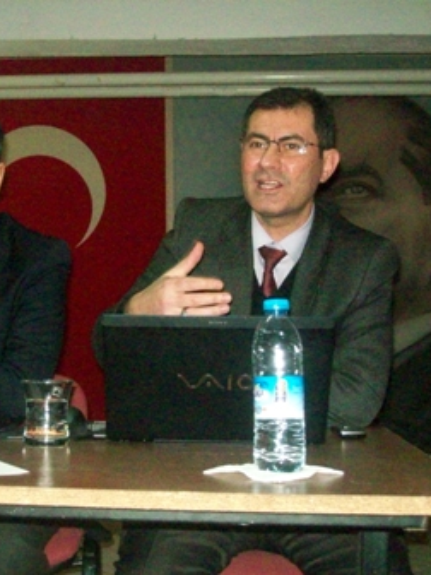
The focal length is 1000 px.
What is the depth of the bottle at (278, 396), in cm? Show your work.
Endpoints: (277, 297), (281, 473)
True size ≈ 22.0 cm
Apparent size = √((281 − 277)² + (473 − 297)²) = 176 px
Depth = focal length × true size ÷ apparent size = 1000 × 22.0 ÷ 176 = 125.0 cm
